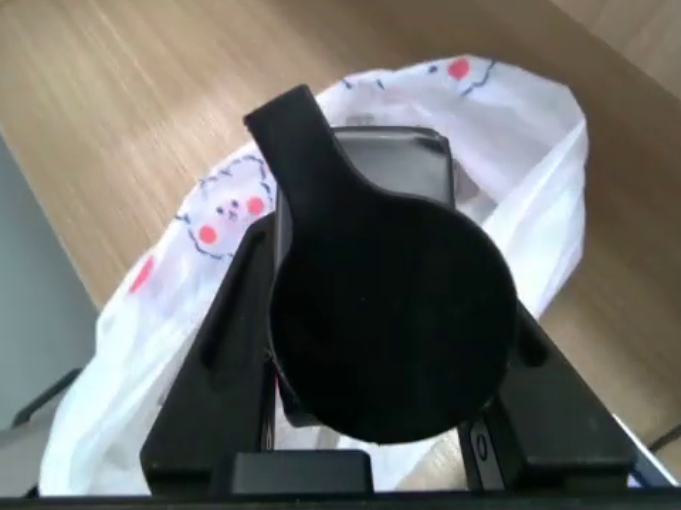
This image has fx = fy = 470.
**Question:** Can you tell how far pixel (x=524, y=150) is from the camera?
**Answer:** It's about 288mm away.

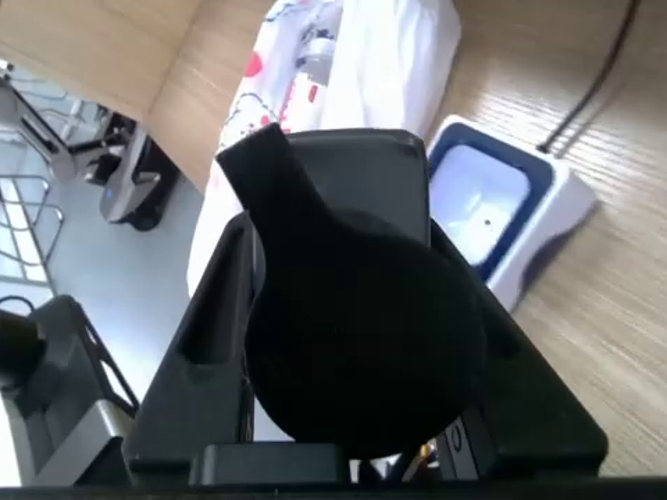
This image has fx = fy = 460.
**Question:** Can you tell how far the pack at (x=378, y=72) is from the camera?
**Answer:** It's about 357mm away.

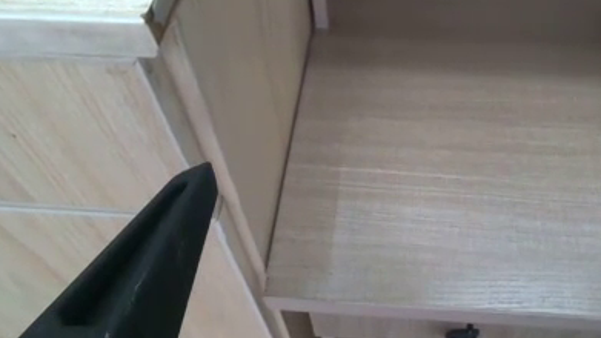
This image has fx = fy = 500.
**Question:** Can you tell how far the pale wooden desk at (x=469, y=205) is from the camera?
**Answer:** It's about 436mm away.

